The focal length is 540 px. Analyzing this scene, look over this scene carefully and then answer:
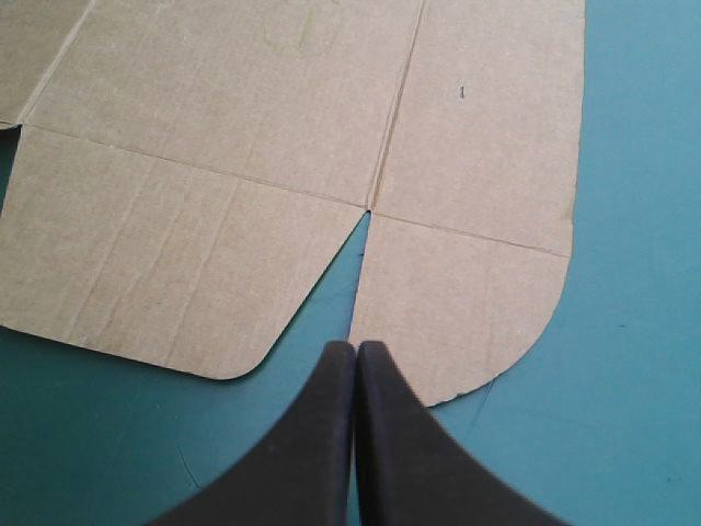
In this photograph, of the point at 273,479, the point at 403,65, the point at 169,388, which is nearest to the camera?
the point at 273,479

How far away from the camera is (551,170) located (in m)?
0.287

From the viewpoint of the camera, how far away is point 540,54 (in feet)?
1.060

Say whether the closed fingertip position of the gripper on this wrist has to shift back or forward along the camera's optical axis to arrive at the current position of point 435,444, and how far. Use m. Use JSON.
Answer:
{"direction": "back", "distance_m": 0.043}

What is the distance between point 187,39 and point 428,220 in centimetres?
17.1

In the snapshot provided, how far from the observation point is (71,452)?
0.213 metres

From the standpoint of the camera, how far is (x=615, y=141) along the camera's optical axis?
298 millimetres

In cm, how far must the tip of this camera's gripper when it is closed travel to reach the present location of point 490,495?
5.9

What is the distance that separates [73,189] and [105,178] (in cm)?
1.5

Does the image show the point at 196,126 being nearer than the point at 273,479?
No

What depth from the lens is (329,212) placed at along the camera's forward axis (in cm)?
26.6

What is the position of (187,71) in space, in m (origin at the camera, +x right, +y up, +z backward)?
(-0.088, 0.091, -0.298)

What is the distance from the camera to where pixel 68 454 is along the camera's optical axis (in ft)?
0.697

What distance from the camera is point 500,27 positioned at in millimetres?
330

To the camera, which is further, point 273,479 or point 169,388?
point 169,388

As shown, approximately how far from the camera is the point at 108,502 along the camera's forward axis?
206 mm

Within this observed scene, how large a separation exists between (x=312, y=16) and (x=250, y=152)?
103mm

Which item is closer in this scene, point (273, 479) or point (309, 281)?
point (273, 479)

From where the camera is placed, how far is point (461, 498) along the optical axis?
6.5 centimetres

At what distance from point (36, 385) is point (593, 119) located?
0.303 meters

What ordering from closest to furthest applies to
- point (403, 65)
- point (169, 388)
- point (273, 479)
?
point (273, 479) < point (169, 388) < point (403, 65)

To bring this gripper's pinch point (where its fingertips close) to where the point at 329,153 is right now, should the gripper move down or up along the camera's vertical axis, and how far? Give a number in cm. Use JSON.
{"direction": "up", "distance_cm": 7.6}

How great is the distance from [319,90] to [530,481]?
21.6cm

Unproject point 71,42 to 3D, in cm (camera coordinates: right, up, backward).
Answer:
(-15.3, 10.8, -30.1)

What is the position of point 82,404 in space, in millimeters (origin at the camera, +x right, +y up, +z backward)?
(-108, -68, -221)

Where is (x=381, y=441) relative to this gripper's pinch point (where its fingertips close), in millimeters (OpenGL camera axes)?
(3, 2, 43)

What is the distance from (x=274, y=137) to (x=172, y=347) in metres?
0.117
